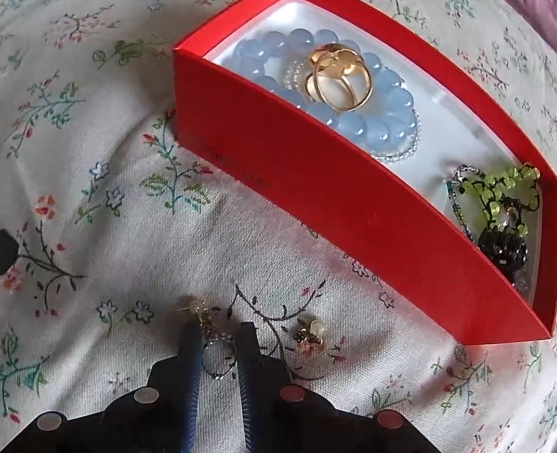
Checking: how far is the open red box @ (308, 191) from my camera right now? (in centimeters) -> 13.2 centimeters
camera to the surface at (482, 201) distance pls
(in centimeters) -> 14.1 centimeters
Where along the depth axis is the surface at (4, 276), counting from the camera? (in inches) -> 4.3 inches
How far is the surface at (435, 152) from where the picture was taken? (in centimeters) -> 14.7 centimeters
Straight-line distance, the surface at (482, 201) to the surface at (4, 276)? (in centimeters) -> 24.1 centimeters
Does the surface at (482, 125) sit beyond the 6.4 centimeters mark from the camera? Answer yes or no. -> yes
